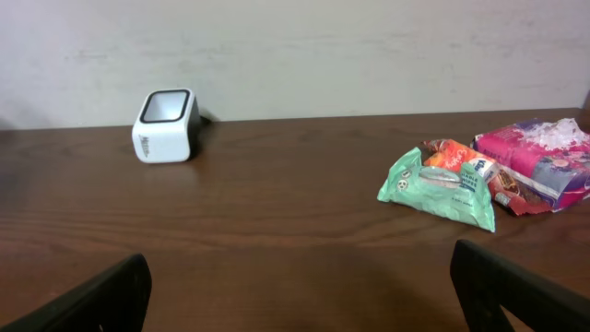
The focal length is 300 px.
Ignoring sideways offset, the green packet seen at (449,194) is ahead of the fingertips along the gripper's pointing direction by 21.6cm.
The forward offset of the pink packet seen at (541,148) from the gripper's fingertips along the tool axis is 26.0cm.
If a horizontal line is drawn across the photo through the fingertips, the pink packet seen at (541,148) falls above it.
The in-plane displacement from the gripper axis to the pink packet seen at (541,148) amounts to 29.6cm right and 5.8cm down.
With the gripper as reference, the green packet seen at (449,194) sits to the right.
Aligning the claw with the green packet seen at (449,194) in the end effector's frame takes 17.2cm right and 9.5cm down.
